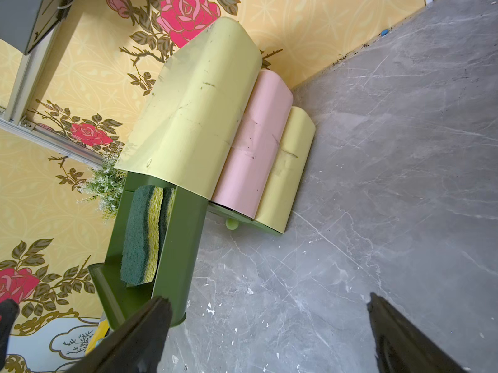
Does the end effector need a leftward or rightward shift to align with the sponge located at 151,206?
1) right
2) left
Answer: 2) left
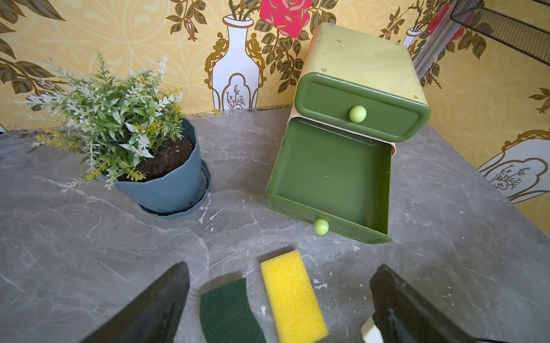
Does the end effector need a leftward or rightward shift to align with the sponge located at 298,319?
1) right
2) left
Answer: 1) right
